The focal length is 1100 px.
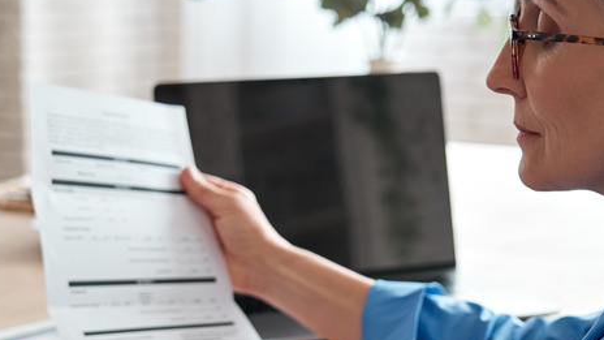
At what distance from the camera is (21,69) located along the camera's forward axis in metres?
3.44

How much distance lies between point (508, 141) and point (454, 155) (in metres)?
1.17

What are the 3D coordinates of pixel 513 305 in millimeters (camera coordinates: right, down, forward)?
(274, 175, 1422)

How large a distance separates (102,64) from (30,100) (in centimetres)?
255

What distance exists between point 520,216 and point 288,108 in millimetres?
630

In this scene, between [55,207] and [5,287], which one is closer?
[55,207]

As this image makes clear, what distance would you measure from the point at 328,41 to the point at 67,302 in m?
2.59

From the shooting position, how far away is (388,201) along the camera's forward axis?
5.04ft

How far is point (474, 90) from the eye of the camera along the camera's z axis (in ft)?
12.1

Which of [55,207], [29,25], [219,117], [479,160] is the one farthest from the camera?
[29,25]

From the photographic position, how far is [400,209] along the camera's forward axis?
1538 millimetres

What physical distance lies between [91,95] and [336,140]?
0.40 metres

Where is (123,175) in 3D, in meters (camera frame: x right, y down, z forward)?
(-0.20, 0.01, 1.23)

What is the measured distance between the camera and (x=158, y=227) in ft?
4.06

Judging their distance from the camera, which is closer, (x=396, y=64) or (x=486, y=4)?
(x=396, y=64)

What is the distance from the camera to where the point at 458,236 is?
5.97 ft

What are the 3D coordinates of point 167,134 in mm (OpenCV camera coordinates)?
(-160, -42, 1304)

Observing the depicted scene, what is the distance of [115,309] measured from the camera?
3.78 ft

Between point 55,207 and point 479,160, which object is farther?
point 479,160

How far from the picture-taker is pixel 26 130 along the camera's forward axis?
137 inches

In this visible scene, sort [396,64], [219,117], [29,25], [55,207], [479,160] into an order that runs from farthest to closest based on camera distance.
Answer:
1. [29,25]
2. [479,160]
3. [396,64]
4. [219,117]
5. [55,207]

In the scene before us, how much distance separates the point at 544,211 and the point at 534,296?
0.54m

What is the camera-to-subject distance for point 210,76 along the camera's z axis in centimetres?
379
